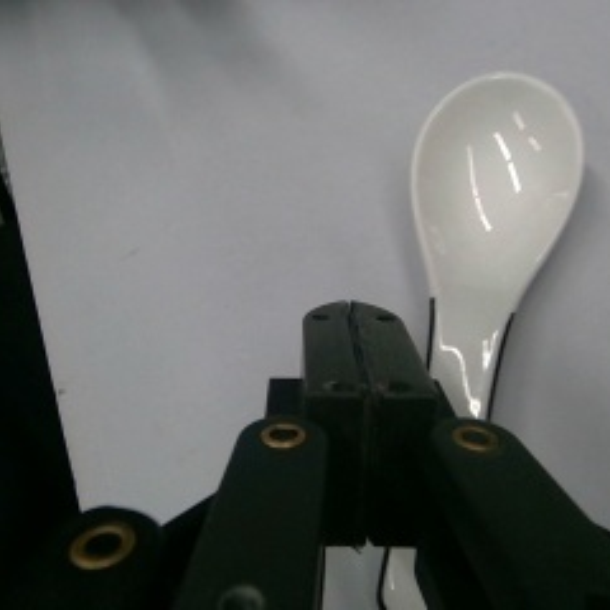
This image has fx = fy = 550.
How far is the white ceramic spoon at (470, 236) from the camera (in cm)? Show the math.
True size ≈ 3.3 cm
Endpoints: (414, 213), (539, 264)
Size in the image = sqrt((539 - 414)^2 + (264 - 213)^2) = 135 px
Distance from the camera = focal length * true size / size in the image = 550 * 3.3 / 135 = 13.4 cm
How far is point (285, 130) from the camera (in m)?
0.185
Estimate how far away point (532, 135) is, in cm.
14.2
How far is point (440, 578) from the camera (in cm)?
6.4
